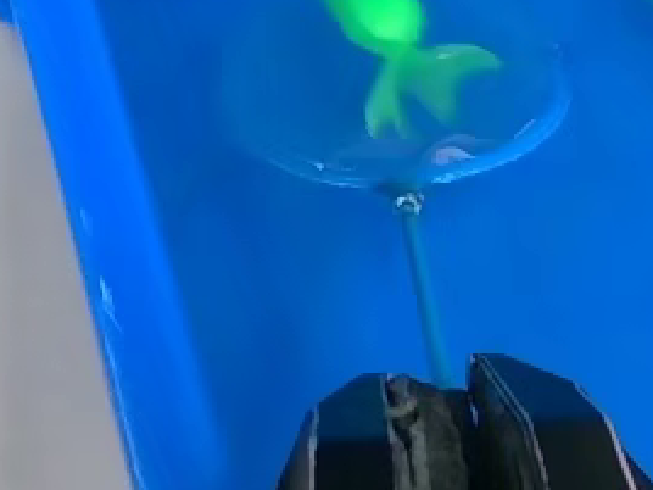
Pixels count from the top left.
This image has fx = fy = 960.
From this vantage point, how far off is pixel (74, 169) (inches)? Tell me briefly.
About 4.8 inches from the camera.
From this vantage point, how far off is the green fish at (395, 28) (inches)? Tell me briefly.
About 7.1 inches from the camera.
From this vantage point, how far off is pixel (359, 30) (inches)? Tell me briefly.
About 7.2 inches from the camera.
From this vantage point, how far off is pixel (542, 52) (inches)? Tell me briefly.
About 7.9 inches from the camera.
